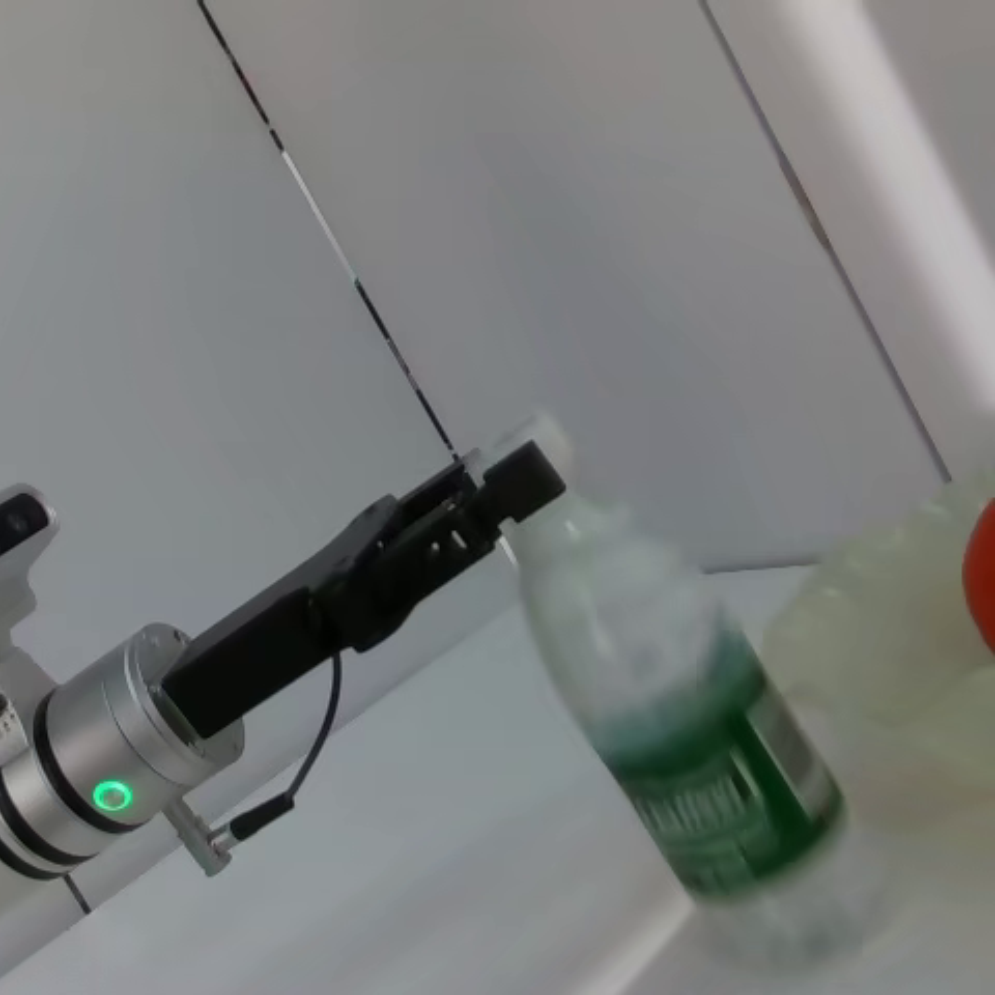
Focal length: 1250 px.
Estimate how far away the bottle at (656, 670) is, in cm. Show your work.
Real size ≈ 16.1 cm
Edges: (552, 504), (832, 952)
Size in the image = √((832 − 552)² + (952 − 504)²) = 528 px
Distance = focal length × real size ÷ size in the image = 1250 × 16.1 ÷ 528 = 38.1 cm
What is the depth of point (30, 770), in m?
0.42
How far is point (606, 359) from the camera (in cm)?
78.0
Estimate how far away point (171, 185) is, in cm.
91.0
